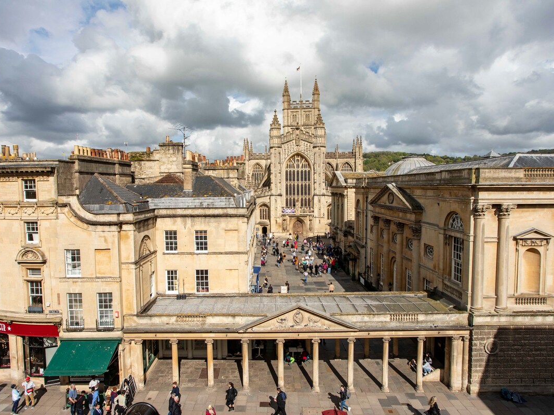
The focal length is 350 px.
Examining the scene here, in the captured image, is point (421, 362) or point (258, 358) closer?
point (421, 362)

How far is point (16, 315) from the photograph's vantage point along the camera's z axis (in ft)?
63.7

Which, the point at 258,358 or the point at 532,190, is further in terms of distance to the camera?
the point at 258,358

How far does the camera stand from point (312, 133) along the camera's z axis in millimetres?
76463

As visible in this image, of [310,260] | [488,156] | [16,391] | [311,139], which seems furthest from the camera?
[311,139]

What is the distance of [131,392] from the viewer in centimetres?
1795

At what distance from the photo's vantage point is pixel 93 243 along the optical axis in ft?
62.2

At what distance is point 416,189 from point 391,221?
508cm

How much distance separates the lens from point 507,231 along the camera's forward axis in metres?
18.2

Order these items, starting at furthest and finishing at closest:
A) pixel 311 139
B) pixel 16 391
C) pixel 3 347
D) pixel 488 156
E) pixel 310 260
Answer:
pixel 311 139 > pixel 310 260 > pixel 488 156 > pixel 3 347 > pixel 16 391

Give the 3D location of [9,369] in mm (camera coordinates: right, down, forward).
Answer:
(-15562, 9411, 19994)

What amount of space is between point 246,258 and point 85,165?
11.8 metres

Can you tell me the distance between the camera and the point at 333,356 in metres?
23.0

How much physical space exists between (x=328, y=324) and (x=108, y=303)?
477 inches

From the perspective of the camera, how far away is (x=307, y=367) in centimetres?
2174

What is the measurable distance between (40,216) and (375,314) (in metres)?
19.1

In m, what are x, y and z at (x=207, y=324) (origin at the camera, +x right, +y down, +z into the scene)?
(-3.74, 6.36, 18.76)

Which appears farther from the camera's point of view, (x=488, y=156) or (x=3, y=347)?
(x=488, y=156)

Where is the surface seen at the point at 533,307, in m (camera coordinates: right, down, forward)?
(13.73, 5.38, 18.90)

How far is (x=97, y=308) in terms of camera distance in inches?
750

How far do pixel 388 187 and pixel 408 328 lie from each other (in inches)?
497

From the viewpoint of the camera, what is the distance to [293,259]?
4629cm

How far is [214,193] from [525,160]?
19.4 m
